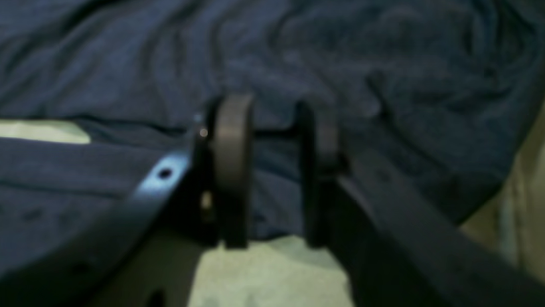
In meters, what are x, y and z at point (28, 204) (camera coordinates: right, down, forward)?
(-0.147, 0.031, 0.219)

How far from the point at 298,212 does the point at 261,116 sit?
0.058 m

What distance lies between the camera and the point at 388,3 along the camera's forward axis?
222mm

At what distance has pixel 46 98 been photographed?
247 millimetres

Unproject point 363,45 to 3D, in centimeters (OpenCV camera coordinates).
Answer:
(5.5, -6.5, 21.7)

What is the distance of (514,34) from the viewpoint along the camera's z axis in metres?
0.192

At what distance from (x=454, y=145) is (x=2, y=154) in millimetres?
273

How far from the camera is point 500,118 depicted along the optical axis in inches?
7.07

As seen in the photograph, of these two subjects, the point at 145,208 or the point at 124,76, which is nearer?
the point at 145,208

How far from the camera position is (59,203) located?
0.215 m

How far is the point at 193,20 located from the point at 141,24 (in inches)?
1.55

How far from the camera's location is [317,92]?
0.666 feet

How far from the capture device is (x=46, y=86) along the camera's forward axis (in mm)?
249

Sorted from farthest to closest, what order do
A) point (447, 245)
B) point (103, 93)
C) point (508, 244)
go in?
1. point (103, 93)
2. point (508, 244)
3. point (447, 245)

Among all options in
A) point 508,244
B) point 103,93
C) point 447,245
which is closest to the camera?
point 447,245

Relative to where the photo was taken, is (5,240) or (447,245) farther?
(5,240)

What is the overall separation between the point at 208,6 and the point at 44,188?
15.9cm

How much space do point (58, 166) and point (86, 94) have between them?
0.051 metres

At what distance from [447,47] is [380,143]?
7.2cm

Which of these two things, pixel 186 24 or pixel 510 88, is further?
pixel 186 24

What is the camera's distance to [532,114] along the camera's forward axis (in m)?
0.175

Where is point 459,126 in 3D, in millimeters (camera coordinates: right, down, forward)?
(97, -14, 188)

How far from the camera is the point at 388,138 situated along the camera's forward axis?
0.613 feet
